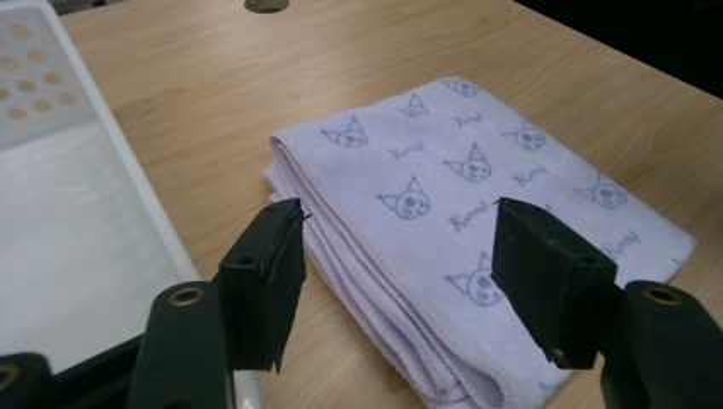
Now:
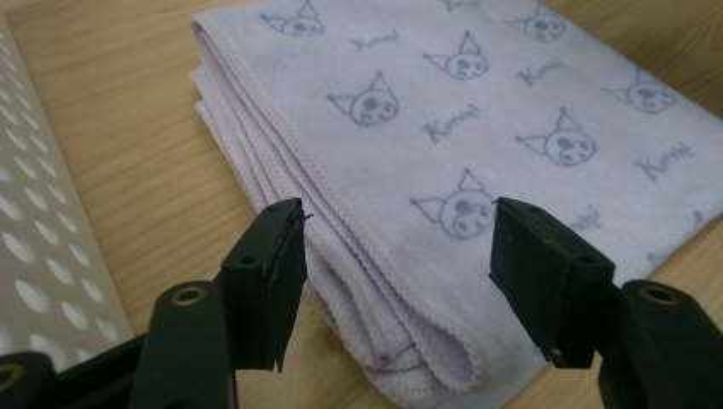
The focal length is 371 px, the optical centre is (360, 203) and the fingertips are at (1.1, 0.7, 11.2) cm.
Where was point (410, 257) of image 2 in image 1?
[450, 320]
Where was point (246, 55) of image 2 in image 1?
[316, 164]
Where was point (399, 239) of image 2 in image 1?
[441, 306]
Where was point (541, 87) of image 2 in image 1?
[531, 188]
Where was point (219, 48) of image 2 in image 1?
[296, 159]
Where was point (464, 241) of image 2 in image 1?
[486, 307]
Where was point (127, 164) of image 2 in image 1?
[216, 243]
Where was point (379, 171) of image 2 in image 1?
[421, 254]
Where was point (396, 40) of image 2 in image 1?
[422, 149]
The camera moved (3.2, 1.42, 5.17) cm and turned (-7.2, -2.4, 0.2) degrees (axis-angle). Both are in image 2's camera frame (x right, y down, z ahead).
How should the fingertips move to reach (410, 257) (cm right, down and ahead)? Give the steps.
Match in image 1: (450, 320)
Lens distortion: small
Without the rotation = (450, 320) rotated by (7.2, 2.4, -0.2) degrees = (464, 271)
Parallax in x = 464 - 410 = 54 px
Pixels from centre = 464 - 360 = 104 px
Depth = (focal length * move right - pixels from centre * move ahead) / parallax = (371 * 3.2 - 104 * 5.17) / 54 = (1187.2 - 537.68) / 54 = 649.52 / 54 = 12.0 cm
Right of the camera = (x - centre x) * depth / focal length = (410 - 360) * 12.0 / 371 = 1.6 cm
Down from the camera = (y - centre y) * depth / focal length = (257 - 203) * 12.0 / 371 = 1.7 cm
Offset = (right, down, depth) - fingertips = (1.6, 1.7, 12.0) - (1.1, 0.7, 11.2) = (0.5, 1.0, 0.8) cm
Between the fingers? maybe
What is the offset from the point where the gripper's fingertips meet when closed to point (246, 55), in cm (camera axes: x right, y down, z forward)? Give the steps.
Match in image 1: (316, 164)
Lens distortion: small
Without the rotation = (316, 164) rotated by (7.2, 2.4, -0.2) degrees = (331, 116)
Parallax in x = 331 - 246 = 85 px
Pixels from centre = 331 - 360 = -29 px
Depth = (focal length * move right - pixels from centre * move ahead) / parallax = (371 * 3.2 - (-29) * 5.17) / 85 = (1187.2 - (-149.93)) / 85 = 1337.13 / 85 = 15.7 cm
Right of the camera = (x - centre x) * depth / focal length = (246 - 360) * 15.7 / 371 = -4.8 cm
Down from the camera = (y - centre y) * depth / focal length = (55 - 203) * 15.7 / 371 = -6.3 cm
Offset = (right, down, depth) - fingertips = (-4.8, -6.3, 15.7) - (1.1, 0.7, 11.2) = (-5.9, -7.0, 4.5) cm
Between the fingers? no
